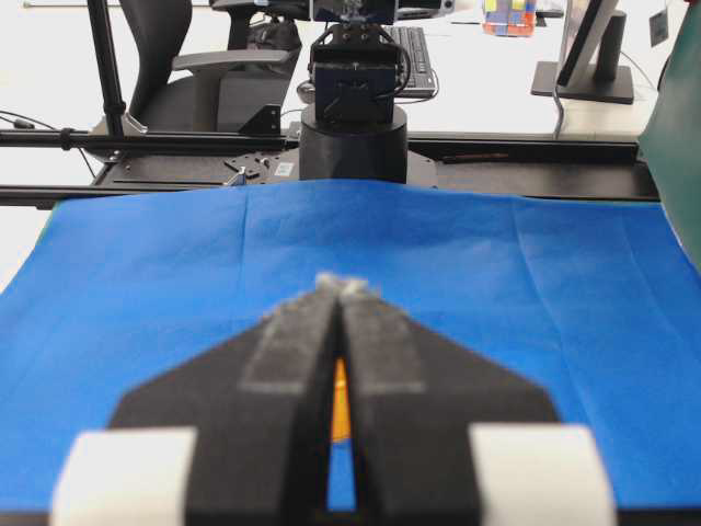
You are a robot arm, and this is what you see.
deeper of pixel x=35, y=46 and pixel x=151, y=55: pixel x=35, y=46
straight-line distance pixel x=35, y=46 to pixel x=609, y=278 (cm): 186.7
pixel x=590, y=377 depth estimate (cm): 57.6
dist pixel x=590, y=377 to pixel x=151, y=55 (cm): 131.9
range pixel x=225, y=187 to pixel x=21, y=239 (cm): 22.6
far object pixel x=21, y=239 vs pixel x=181, y=98: pixel x=181, y=98
distance from camera to pixel x=225, y=187 (cm): 83.0
